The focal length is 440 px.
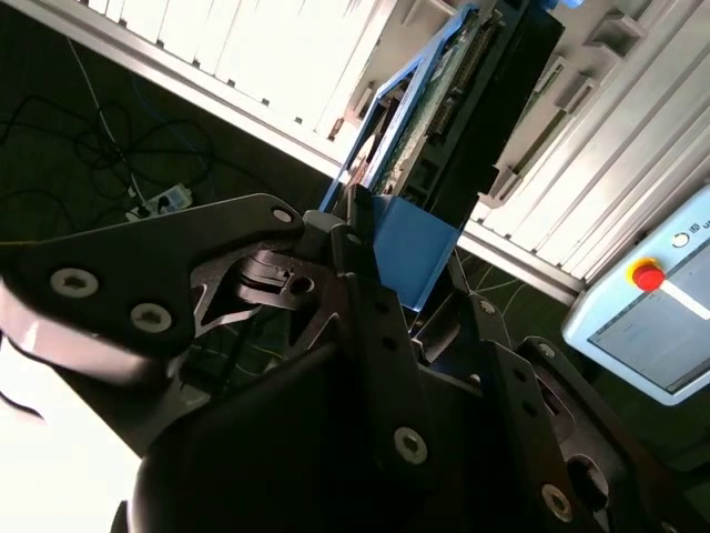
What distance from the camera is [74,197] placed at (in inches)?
56.01

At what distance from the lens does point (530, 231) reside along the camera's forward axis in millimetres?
524

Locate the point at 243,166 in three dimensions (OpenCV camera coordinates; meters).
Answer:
(-0.341, -0.305, 1.359)

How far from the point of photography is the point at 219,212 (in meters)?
0.101

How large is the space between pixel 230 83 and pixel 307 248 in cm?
41.5

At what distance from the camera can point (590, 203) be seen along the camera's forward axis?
50.3 centimetres

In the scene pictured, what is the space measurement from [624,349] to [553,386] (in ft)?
1.770

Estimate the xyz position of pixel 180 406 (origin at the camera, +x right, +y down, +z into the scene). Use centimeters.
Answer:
(-2.8, 2.3, 7.1)

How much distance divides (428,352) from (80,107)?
4.986ft

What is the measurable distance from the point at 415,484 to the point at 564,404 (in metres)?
0.064

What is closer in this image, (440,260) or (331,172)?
(440,260)

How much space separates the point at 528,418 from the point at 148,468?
67mm

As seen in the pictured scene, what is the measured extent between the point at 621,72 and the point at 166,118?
1221 mm

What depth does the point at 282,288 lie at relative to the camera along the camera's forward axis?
111 millimetres

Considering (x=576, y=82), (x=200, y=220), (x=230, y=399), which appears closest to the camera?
(x=230, y=399)

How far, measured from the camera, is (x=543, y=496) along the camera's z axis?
0.070m

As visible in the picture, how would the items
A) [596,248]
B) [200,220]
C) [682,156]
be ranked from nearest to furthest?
[200,220]
[682,156]
[596,248]

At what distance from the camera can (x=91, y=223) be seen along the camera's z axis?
1461 millimetres

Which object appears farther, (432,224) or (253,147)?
(253,147)

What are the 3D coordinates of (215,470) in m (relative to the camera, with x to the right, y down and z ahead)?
(-0.018, 0.027, 0.057)

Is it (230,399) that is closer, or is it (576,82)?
(230,399)

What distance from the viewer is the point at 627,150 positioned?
472 millimetres

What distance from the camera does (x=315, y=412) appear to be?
2.86 inches
